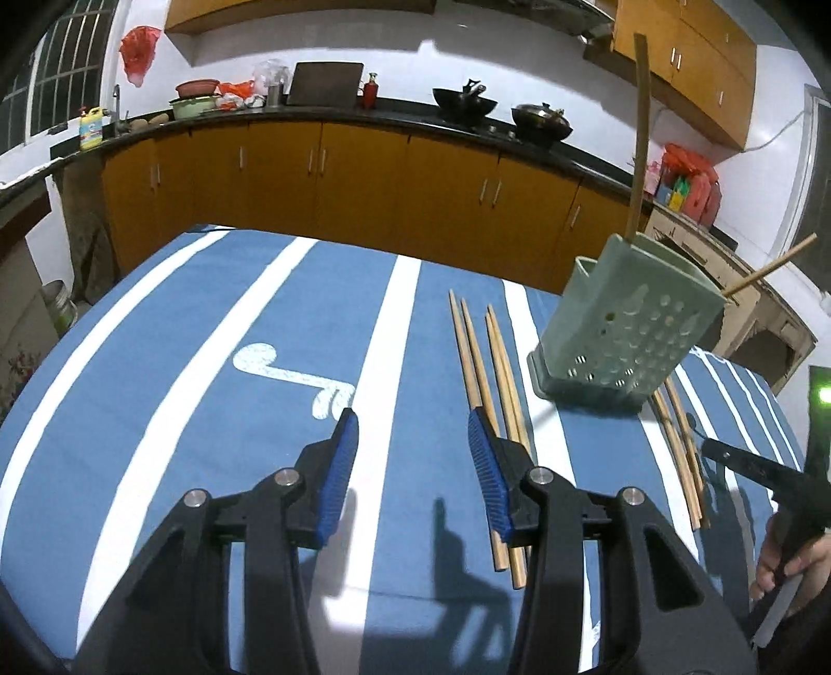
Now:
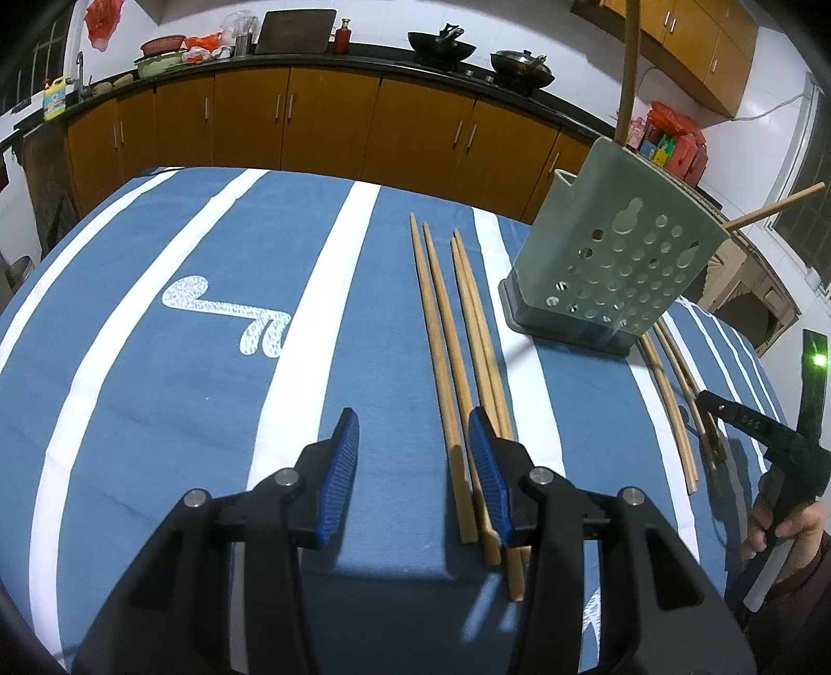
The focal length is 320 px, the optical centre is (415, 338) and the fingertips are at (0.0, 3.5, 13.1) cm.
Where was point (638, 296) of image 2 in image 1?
[646, 362]
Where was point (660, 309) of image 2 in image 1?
[667, 370]
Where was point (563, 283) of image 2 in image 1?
[582, 356]
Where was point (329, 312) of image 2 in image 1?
[386, 382]
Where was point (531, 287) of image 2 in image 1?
[555, 360]
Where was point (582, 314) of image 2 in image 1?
[599, 381]
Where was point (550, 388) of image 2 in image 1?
[570, 445]
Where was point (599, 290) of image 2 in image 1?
[612, 360]
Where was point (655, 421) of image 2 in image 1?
[663, 468]
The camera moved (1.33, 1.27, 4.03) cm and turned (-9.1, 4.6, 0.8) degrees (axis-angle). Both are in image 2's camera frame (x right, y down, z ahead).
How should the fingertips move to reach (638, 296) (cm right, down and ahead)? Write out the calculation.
In image 1: (646, 362)
Lens distortion: too large to triangulate
Depth by eye ≈ 19.0 cm
Right of the camera ≈ 16.2 cm
Down from the camera ≈ -3.1 cm
From the fingertips = (right, down, depth) − fingertips = (16.2, -3.1, 19.0) − (0.0, 3.5, 13.1) = (16.2, -6.6, 5.9) cm
If I closed now, would that point be between the fingertips? no
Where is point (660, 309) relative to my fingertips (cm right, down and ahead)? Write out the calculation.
In image 1: (667, 370)
Lens distortion: too large to triangulate
Depth by eye ≈ 19.9 cm
Right of the camera ≈ 19.6 cm
Down from the camera ≈ -2.4 cm
From the fingertips = (right, down, depth) − fingertips = (19.6, -2.4, 19.9) − (0.0, 3.5, 13.1) = (19.6, -5.9, 6.8) cm
If I closed now, would that point be between the fingertips? no
